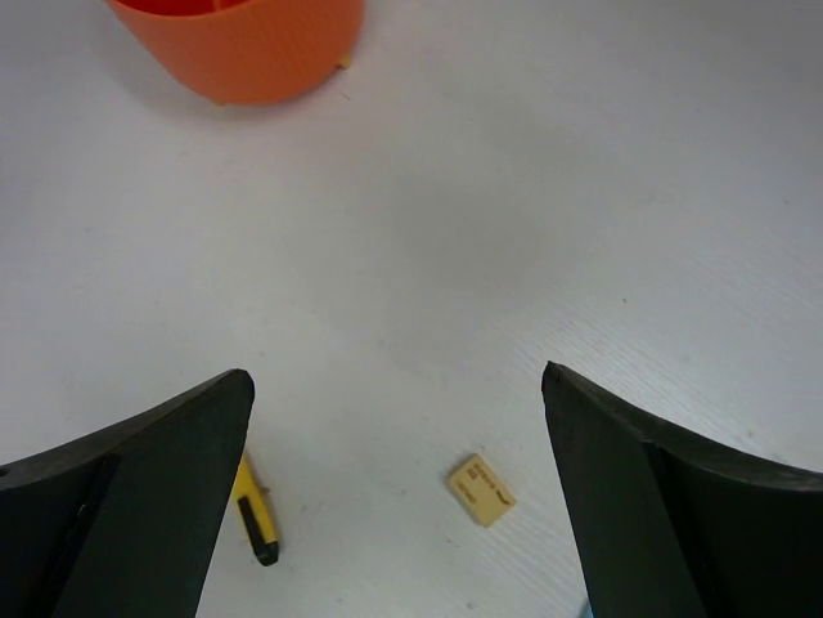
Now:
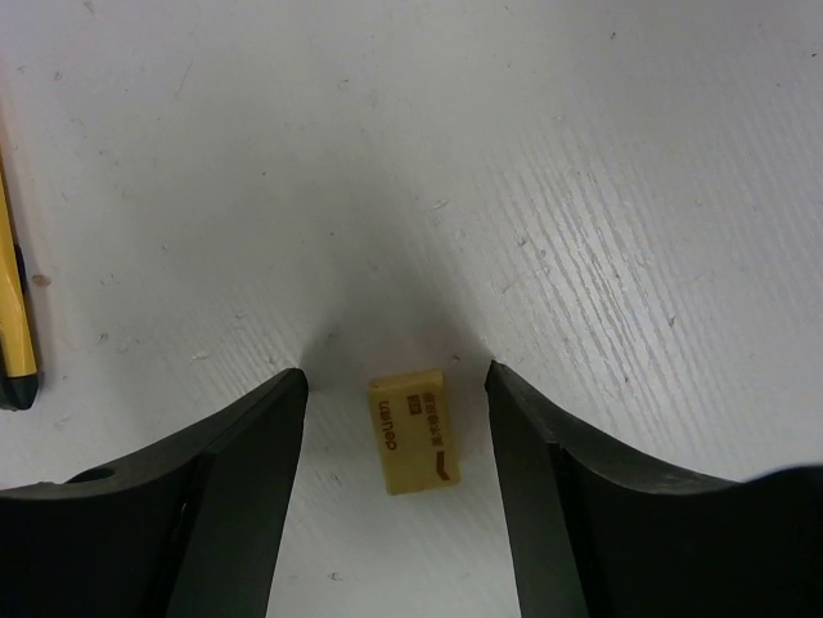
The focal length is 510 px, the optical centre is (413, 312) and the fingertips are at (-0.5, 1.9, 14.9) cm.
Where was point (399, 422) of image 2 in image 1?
[469, 487]
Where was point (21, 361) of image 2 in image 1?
[270, 533]
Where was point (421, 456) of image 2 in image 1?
[490, 500]
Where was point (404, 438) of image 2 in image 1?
[476, 493]
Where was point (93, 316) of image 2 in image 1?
[296, 498]
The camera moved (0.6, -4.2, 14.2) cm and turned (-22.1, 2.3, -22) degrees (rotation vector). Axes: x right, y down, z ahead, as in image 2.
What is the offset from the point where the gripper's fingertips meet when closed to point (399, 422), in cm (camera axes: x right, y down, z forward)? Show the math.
Match in image 1: (469, 487)
Lens distortion: small
With the camera's turn undone = (469, 487) rotated by (22.1, -2.3, 22) degrees = (417, 292)
Disparity in y = 292 − 422 = -130 px
Pixels from centre = 292 − 312 = -20 px
Depth = (focal length × move down − pixels from centre × move ahead) / disparity = (510 × (-4.2) − (-20) × 14.2) / (-130) = (-2142 − (-284)) / (-130) = -1858 / (-130) = 14.3 cm
Right of the camera = (x − centre x) × depth / focal length = (399 − 413) × 14.3 / 510 = -0.4 cm
Down from the camera = (y − centre y) × depth / focal length = (422 − 312) × 14.3 / 510 = 3.1 cm
From the fingertips = (right, down, depth) − fingertips = (-0.4, 3.1, 14.3) − (-0.5, 1.9, 14.9) = (0.1, 1.2, -0.6) cm
Would the fingertips close on that exact spot? yes
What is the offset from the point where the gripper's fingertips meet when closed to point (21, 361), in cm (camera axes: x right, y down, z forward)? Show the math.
Match in image 1: (270, 533)
Lens distortion: small
With the camera's turn undone = (270, 533) rotated by (22.1, -2.3, 22) degrees = (225, 262)
Disparity in x = 225 − 21 = 204 px
Pixels from centre = 225 − 413 = -188 px
Depth = (focal length × move right − pixels from centre × move ahead) / disparity = (510 × 0.6 − (-188) × 14.2) / 204 = (306 − (-2669.6)) / 204 = 2975.6 / 204 = 14.6 cm
Right of the camera ≈ -11.4 cm
Down from the camera ≈ 1.4 cm
From the fingertips = (right, down, depth) − fingertips = (-11.4, 1.4, 14.6) − (-0.5, 1.9, 14.9) = (-10.9, -0.5, -0.3) cm
Would the fingertips close on that exact spot? no
